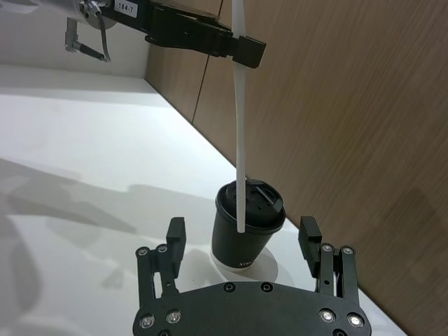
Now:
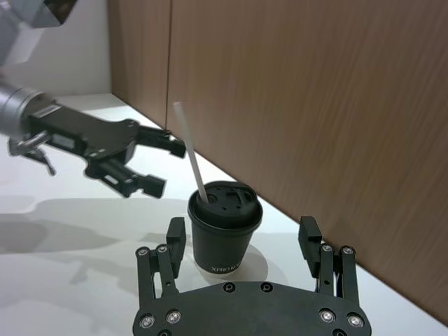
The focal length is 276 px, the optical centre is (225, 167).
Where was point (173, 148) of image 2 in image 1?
moved
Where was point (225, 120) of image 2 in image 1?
[255, 123]
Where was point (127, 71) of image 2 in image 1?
[163, 60]
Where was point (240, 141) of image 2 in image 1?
[267, 146]
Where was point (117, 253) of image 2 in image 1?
[136, 237]
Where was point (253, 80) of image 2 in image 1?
[292, 88]
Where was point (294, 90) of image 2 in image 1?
[333, 104]
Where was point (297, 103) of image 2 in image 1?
[334, 118]
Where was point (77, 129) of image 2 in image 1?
moved
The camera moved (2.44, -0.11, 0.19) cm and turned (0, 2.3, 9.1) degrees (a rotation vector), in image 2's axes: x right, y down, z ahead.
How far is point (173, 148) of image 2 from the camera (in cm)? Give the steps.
Match in image 1: it moved, so can't triangulate
Depth: about 32.2 cm
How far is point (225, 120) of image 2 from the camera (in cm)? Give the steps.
Match in image 1: (255, 123)
Lens distortion: small
Corrected for the turn = (255, 123) rotated by (0, -2.3, -9.1) degrees = (237, 120)
Disparity in x = 237 - 225 = 12 px
Pixels from centre = 237 - 225 = 12 px
Depth = (focal length * move right - pixels from centre * move ahead) / disparity = (276 * 2.44 - 12 * 0.19) / 12 = (673.44 - 2.28) / 12 = 671.16 / 12 = 55.9 cm
